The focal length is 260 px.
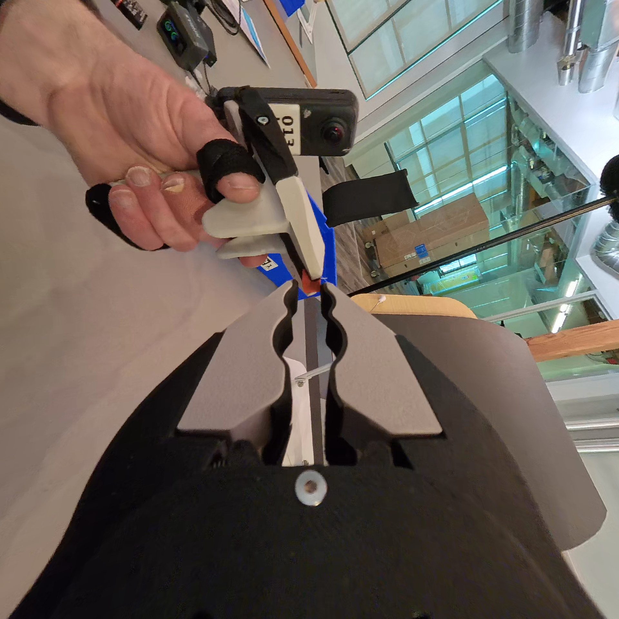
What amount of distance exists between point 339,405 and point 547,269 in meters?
5.728

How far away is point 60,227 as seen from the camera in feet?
0.850

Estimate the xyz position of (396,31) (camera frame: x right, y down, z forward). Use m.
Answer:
(1.276, -4.079, 3.814)

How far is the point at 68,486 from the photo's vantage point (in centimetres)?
20.7

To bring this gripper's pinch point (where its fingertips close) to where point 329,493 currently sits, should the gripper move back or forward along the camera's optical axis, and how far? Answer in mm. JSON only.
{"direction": "back", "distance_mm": 103}

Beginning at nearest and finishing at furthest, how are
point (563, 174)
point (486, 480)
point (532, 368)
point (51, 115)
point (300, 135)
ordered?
point (486, 480), point (51, 115), point (300, 135), point (532, 368), point (563, 174)

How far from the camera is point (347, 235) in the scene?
3717 mm

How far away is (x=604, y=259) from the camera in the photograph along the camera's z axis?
110.54 inches

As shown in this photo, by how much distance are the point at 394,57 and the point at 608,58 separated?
268.4 centimetres

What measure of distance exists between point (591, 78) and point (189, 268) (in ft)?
14.564

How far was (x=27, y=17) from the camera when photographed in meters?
0.134

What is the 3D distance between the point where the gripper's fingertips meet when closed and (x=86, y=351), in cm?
23.6

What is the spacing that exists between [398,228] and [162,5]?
3932mm

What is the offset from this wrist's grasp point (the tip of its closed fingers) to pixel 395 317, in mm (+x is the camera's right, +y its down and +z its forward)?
(129, 27, 237)

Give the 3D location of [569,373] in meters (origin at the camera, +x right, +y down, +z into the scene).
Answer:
(3.313, 0.816, 3.313)

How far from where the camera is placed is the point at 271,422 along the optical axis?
0.229 ft

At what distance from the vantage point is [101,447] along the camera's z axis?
0.232 m

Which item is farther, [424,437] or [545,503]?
[545,503]

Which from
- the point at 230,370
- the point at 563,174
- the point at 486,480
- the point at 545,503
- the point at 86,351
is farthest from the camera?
the point at 563,174

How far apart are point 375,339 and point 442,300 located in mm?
392

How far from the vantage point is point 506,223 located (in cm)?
485.5

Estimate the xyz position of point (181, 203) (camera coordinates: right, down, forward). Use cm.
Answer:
(-7.8, -6.4, 15.9)

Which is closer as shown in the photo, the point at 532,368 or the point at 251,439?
the point at 251,439

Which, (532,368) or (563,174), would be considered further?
(563,174)

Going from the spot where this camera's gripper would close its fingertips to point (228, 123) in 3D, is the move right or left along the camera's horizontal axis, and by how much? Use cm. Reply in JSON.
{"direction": "left", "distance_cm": 6.0}

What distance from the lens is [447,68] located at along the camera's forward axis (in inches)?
157.35

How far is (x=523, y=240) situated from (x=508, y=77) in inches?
96.44
